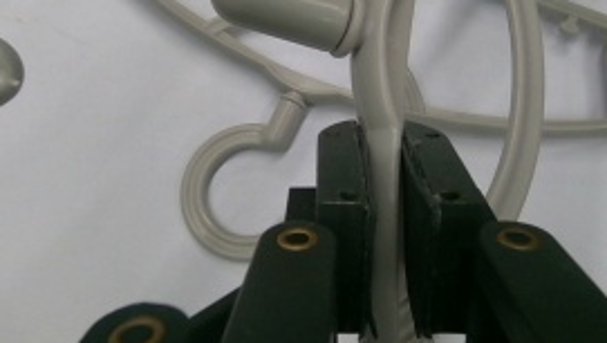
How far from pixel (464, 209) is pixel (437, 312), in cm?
1.8 cm

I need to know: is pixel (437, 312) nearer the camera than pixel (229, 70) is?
Yes

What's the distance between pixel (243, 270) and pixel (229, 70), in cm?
10.1 cm

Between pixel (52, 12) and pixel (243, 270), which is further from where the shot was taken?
Pixel (52, 12)

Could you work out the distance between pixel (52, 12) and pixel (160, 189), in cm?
12.3 cm

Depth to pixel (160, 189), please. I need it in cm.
23.4 cm

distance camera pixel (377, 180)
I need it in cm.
9.3 cm

